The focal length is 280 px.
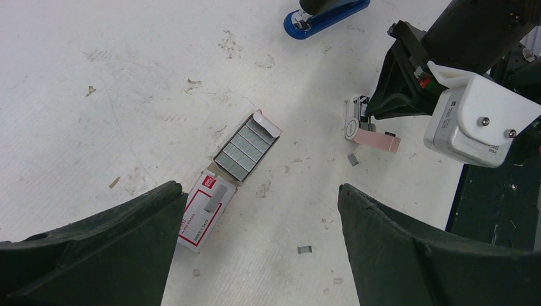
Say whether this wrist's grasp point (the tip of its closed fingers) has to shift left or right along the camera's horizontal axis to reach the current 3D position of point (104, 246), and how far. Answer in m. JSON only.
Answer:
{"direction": "left", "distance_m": 0.042}

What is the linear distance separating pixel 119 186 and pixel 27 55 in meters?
0.15

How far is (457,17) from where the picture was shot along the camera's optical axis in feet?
0.66

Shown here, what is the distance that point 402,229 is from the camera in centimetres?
8.3

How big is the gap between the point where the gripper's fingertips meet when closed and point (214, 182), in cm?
11.2

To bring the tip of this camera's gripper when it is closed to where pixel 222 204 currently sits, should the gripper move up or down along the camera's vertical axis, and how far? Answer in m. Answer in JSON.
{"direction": "down", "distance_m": 0.028}

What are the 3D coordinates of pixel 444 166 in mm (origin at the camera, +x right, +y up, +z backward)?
(239, -14, -373)

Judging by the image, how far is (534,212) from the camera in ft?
1.30

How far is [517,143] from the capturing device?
165 millimetres

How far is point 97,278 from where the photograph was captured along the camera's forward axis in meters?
0.08

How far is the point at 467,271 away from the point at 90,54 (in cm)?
32.9

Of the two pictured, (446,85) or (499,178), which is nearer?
(446,85)

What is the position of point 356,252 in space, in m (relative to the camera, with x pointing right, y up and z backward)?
(0.037, -0.040, -0.116)

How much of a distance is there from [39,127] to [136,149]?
0.08 metres

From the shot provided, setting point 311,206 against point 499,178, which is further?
point 499,178

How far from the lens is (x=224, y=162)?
276mm

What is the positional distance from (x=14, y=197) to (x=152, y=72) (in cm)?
16.1

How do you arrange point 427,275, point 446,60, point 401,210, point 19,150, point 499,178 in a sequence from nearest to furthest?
point 427,275
point 446,60
point 19,150
point 401,210
point 499,178

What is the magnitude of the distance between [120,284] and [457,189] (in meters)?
0.42

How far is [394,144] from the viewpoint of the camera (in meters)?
0.27

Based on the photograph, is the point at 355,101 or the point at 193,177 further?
the point at 355,101

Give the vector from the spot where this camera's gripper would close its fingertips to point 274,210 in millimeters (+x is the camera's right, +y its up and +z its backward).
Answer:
(11, -39, -137)

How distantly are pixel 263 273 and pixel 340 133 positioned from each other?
0.18m

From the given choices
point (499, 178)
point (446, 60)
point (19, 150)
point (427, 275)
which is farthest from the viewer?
point (499, 178)

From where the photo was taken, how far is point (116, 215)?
0.309ft

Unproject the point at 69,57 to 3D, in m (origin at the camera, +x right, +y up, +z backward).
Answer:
(-0.193, 0.095, -0.263)

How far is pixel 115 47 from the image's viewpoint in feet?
0.92
